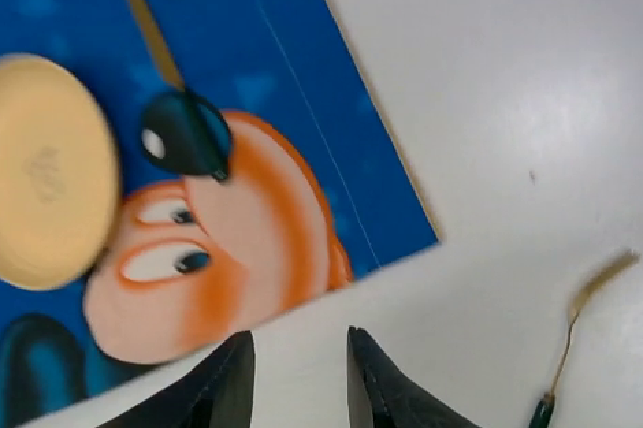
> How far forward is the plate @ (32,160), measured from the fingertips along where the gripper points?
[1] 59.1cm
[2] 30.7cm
2
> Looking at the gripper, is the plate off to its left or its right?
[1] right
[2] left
2
